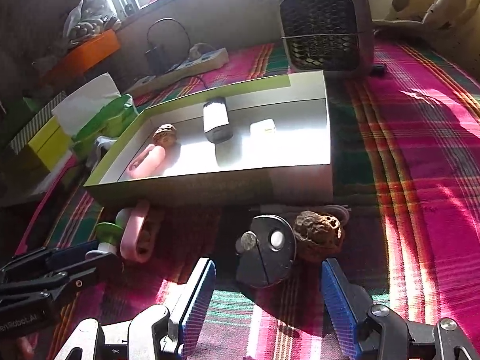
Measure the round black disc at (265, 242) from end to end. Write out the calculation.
Actual size ≈ 4.0 cm
Edge pixels: (265, 214), (265, 287)
Size in the image = 287 - 214 = 73 px
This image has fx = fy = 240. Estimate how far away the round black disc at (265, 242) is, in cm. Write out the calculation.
Depth = focal length * actual size / size in the image = 240 * 4.0 / 73 = 13.2 cm
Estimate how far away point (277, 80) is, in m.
0.237
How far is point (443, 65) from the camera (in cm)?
26.4
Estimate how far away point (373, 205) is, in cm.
15.1
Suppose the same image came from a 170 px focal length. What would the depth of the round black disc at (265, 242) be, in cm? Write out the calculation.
Depth = focal length * actual size / size in the image = 170 * 4.0 / 73 = 9.3 cm
